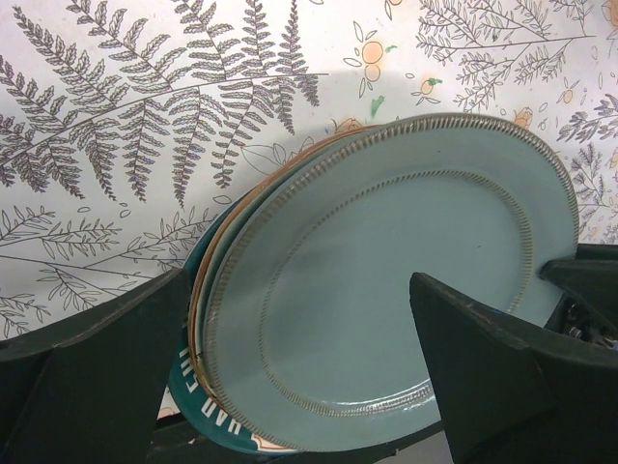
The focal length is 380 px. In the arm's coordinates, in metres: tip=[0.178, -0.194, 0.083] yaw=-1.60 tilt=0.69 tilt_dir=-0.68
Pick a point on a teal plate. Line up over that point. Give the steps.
Teal plate: at (460, 198)
Where the gripper would land: (272, 257)
Error right in the picture ≈ 0.098 m
Error up in the picture ≈ 0.020 m
Picture right, in the arm's axes = (cos(yaw), sin(yaw)) = (cos(-1.60), sin(-1.60)) = (-0.029, -1.000)
Picture up, in the arm's axes = (-sin(yaw), cos(yaw)) = (1.000, -0.029)
Move = error right × picture right + error up × picture up = 0.098 × (-0.029, -1.000) + 0.020 × (1.000, -0.029) = (0.017, -0.099) m
New position = tip + move = (0.178, -0.194) + (0.017, -0.099) = (0.195, -0.293) m
Distance to move = √(0.017² + (-0.099)²) = 0.100 m
Lined up already (within 0.02 m)? 0.100 ≥ 0.02, so no
